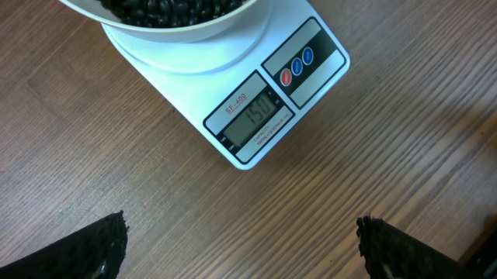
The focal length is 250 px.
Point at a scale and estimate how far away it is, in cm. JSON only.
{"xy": [244, 80], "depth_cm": 22.1}
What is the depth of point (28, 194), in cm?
22.1
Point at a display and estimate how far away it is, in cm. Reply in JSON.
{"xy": [251, 119], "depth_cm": 22.7}
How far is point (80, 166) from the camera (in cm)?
22.6
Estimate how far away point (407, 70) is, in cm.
26.8
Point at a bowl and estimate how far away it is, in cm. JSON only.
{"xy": [187, 34], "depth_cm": 14.2}
